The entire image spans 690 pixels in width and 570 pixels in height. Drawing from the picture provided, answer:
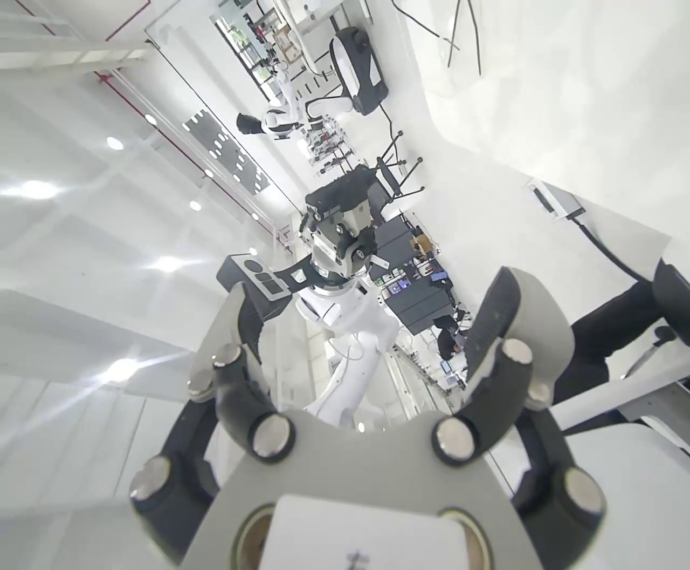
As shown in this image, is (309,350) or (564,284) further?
(309,350)

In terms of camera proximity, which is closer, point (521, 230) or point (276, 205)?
point (521, 230)

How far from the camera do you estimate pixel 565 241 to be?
4.350 ft

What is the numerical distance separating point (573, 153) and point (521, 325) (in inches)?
9.22

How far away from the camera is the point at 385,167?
2982 mm

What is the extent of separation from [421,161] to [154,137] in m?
6.672

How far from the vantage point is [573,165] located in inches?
8.90

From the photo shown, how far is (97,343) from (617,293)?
557.5 cm

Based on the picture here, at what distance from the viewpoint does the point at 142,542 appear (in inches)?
110.96

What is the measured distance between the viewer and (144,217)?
15.428 feet

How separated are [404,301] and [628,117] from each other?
622.3cm

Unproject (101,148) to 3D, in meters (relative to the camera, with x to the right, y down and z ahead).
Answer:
(-5.125, -2.281, 4.640)

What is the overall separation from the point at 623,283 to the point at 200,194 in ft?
24.529

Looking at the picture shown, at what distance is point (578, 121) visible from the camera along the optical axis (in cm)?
20.0

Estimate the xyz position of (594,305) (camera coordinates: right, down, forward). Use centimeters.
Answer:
(132.4, 22.3, 138.7)

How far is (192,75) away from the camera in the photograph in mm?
5463

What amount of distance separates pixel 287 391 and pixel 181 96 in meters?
7.271

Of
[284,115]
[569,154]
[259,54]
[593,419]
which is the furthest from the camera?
[259,54]

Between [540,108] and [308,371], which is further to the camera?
[308,371]

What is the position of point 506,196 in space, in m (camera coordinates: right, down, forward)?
(0.950, -0.469, 1.608)

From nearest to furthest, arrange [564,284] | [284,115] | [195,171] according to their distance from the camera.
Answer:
[564,284]
[284,115]
[195,171]

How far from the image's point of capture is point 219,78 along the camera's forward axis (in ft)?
18.162

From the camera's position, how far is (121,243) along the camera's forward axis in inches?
165.69
